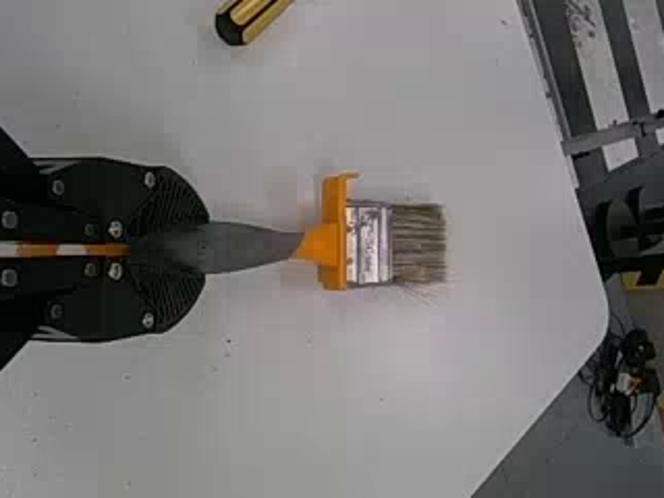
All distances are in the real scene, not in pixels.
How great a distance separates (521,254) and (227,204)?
26.4 cm

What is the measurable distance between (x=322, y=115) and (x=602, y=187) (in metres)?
2.273

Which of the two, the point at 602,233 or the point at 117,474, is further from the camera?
the point at 602,233

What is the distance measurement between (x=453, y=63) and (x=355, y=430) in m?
0.285

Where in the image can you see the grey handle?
[256,247]

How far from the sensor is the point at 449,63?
355 mm

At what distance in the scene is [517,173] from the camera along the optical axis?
39.1 cm

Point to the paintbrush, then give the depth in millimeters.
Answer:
[368,243], 272 millimeters

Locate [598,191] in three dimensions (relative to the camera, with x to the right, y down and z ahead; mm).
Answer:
(1275, -273, 2105)

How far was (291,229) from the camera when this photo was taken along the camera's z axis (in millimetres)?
260

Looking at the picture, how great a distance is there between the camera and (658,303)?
2.015 metres

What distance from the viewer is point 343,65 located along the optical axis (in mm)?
294

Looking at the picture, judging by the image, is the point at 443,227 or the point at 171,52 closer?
the point at 171,52

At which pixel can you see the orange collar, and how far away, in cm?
(335,243), 25.8 cm

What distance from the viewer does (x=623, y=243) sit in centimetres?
213.8

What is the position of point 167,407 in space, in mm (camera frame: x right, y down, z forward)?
(-79, 77, 219)

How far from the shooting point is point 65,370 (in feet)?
0.651

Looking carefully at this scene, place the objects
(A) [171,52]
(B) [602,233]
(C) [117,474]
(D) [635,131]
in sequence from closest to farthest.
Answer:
1. (C) [117,474]
2. (A) [171,52]
3. (D) [635,131]
4. (B) [602,233]

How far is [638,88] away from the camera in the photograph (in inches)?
97.11

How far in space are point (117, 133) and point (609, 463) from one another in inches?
92.90
